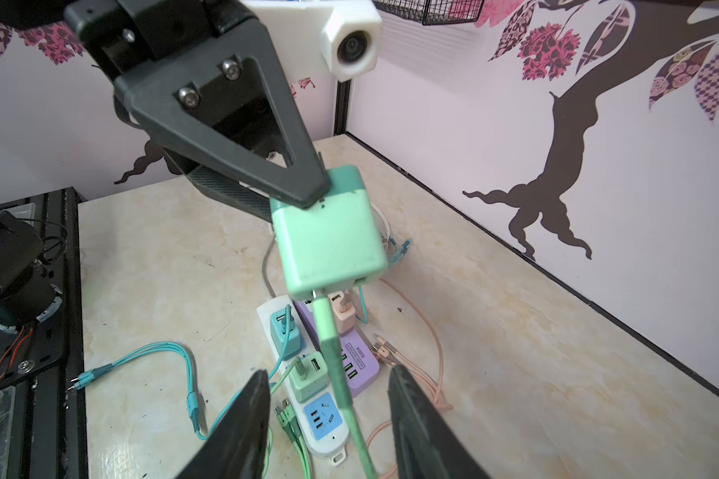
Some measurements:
Is the green plug @ (330,232) less than 0.03 metres away from the gripper tips or not? True or false?
Answer:
False.
